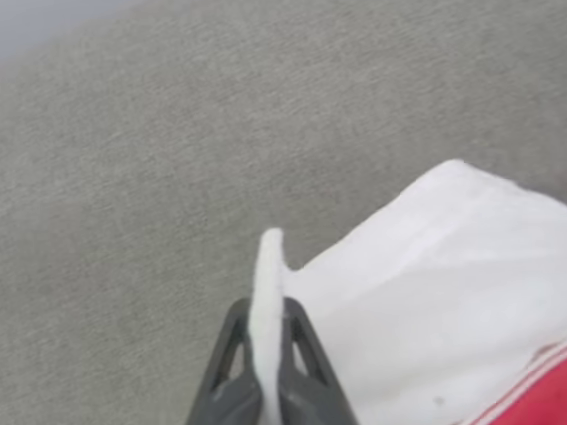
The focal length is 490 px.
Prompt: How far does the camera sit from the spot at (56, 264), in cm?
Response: Roughly 25 cm

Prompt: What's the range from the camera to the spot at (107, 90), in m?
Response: Roughly 0.28 m

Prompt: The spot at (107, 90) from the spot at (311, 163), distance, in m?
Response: Roughly 0.12 m

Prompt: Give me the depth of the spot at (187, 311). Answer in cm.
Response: Roughly 24 cm

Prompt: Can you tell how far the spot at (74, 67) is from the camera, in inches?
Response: Roughly 11 in

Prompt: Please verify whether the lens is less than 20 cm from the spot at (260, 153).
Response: No

